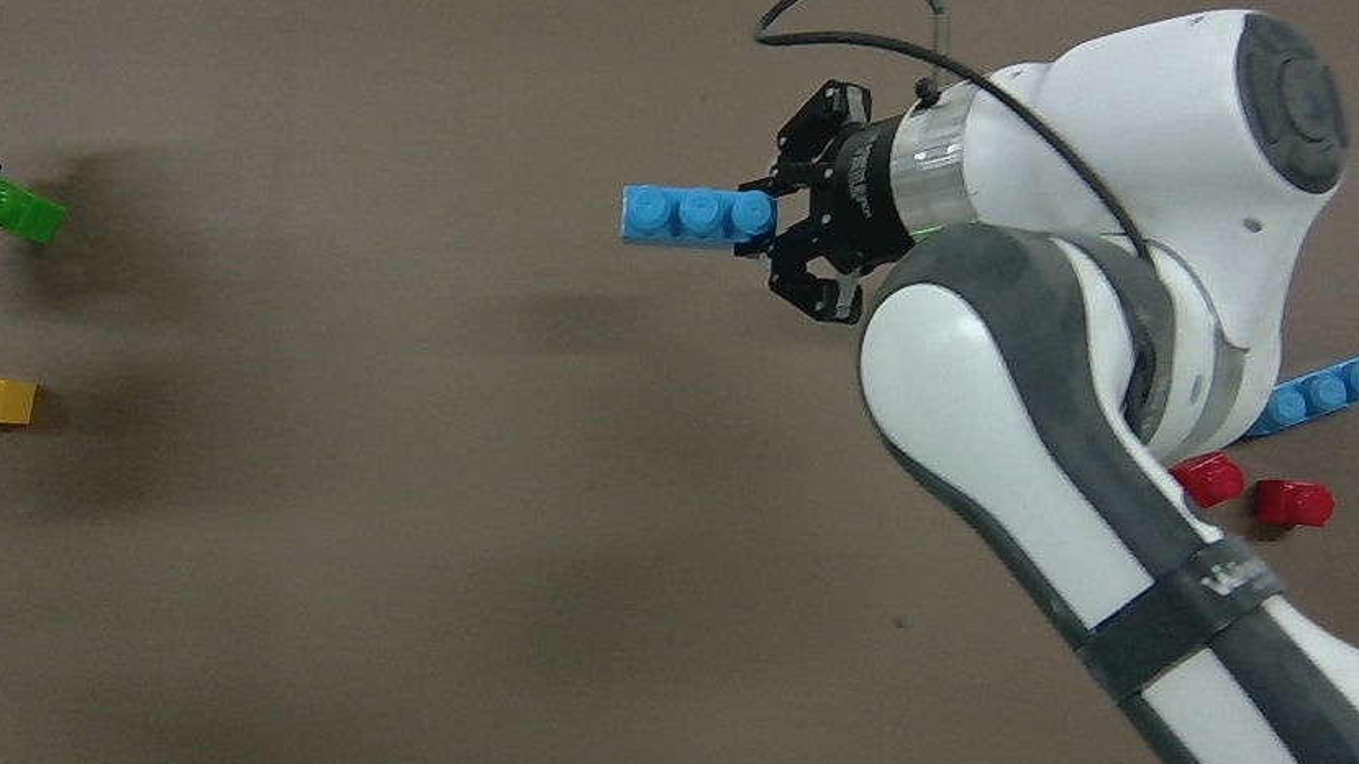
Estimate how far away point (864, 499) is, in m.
0.84
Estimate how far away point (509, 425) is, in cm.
85.1
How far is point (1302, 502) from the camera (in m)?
0.80
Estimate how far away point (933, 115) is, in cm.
52.0
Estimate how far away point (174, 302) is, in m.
0.85
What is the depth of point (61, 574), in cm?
83.8
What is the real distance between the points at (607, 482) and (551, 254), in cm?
18.0
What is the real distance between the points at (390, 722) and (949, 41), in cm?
67.2
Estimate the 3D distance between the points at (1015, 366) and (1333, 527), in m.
0.60
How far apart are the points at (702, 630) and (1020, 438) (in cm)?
50.2
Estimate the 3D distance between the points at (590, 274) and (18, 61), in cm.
48.3
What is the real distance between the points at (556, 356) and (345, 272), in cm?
17.9
